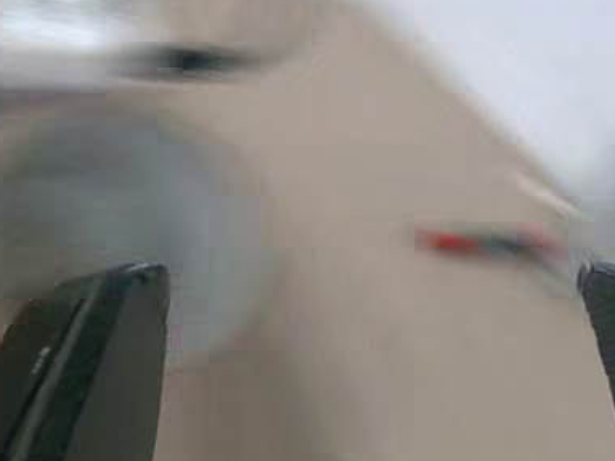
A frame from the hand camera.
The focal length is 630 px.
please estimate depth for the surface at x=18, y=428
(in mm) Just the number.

59

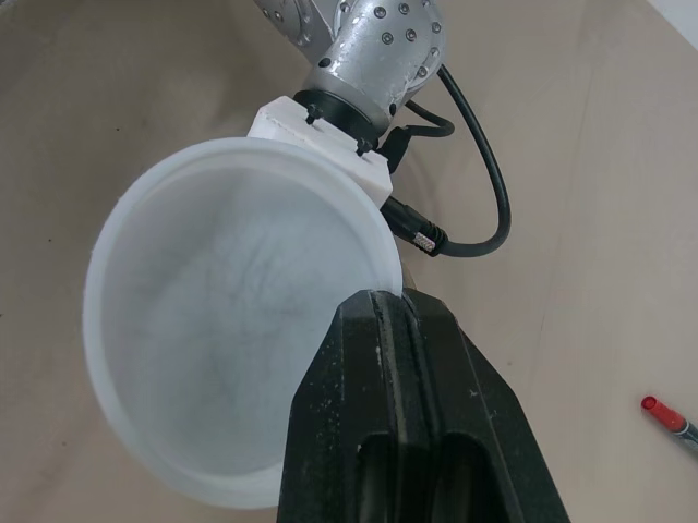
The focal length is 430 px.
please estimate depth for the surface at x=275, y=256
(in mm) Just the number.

112

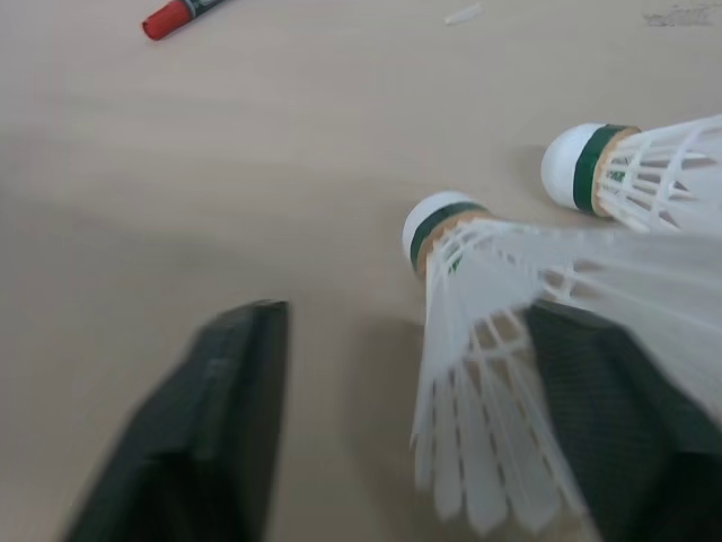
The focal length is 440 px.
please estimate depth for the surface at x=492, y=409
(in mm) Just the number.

96

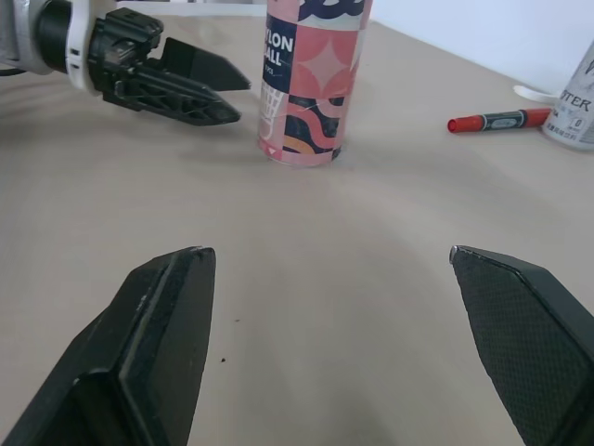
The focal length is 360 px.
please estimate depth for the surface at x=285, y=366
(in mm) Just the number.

140

